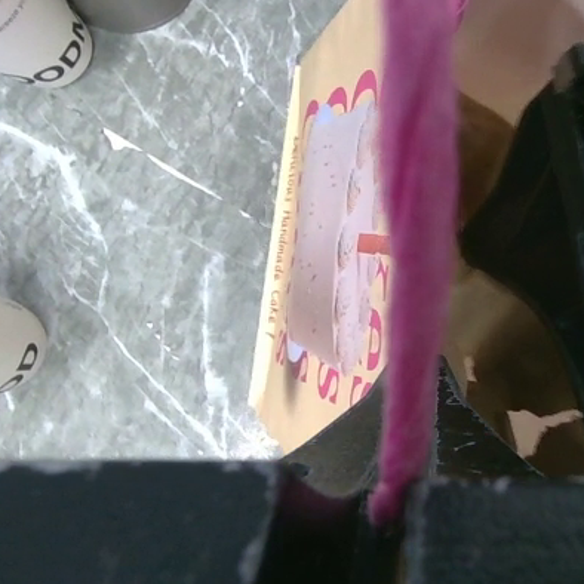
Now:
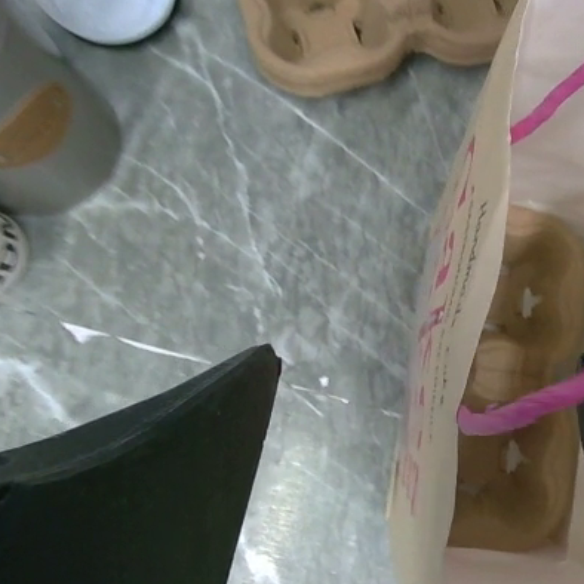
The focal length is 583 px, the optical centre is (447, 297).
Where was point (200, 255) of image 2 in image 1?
[239, 103]
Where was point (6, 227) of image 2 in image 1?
[77, 27]
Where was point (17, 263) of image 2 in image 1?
[77, 61]
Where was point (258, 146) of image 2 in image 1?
[317, 21]
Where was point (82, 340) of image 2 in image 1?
[116, 148]
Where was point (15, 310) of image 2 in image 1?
[66, 106]
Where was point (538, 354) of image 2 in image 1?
hidden
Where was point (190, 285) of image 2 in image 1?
[222, 126]
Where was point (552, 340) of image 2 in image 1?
hidden
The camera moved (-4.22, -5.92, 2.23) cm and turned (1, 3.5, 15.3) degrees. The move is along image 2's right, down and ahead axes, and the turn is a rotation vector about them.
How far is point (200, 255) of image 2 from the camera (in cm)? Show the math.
Match in image 1: (239, 103)
Lens distortion: small
With the camera's turn undone = (239, 103) rotated by (-1, -3.5, -15.3) degrees = (155, 177)
Parallax in y = 177 - 255 = -78 px
Pixels from centre = 177 - 297 = -120 px
Depth = (focal length · move down - pixels from centre · move ahead) / parallax = (583 · (-5.92) - (-120) · 2.23) / (-78) = (-3451.36 - (-267.6)) / (-78) = -3183.76 / (-78) = 40.8 cm
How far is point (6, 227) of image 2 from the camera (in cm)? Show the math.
Match in image 1: (77, 27)
Lens distortion: too large to triangulate
Depth by eye ≈ 35.7 cm
